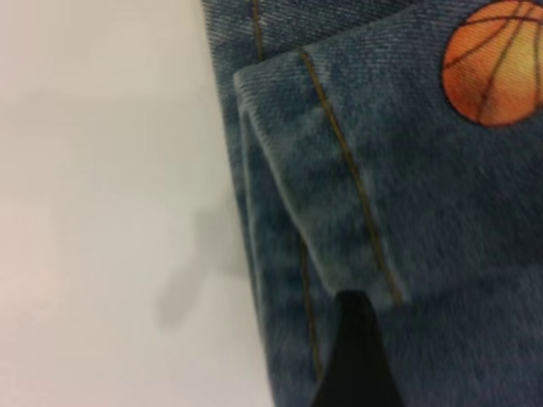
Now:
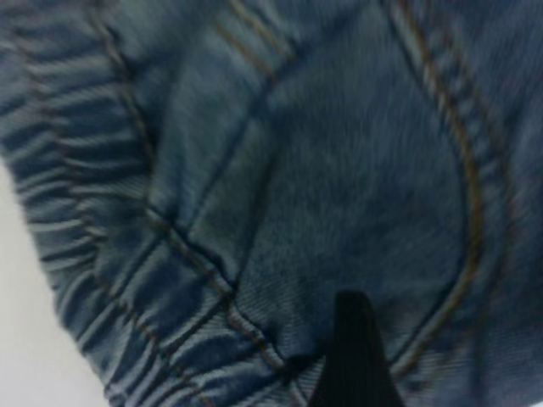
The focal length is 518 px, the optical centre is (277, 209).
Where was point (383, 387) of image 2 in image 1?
on the gripper
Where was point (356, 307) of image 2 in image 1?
on the gripper
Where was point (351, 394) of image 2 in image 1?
on the gripper
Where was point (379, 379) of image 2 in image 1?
on the gripper
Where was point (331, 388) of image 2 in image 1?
on the gripper
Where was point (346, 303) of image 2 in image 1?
on the gripper
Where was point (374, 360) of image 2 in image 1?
on the gripper
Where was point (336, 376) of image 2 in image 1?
on the gripper
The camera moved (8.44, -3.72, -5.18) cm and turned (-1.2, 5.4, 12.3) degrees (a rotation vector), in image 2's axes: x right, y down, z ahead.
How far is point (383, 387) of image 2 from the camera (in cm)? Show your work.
In image 1: it moves with the camera, so can't triangulate
Depth ≈ 8.6 cm
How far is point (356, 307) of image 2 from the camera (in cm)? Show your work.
In image 1: it moves with the camera, so can't triangulate
Depth ≈ 11.6 cm
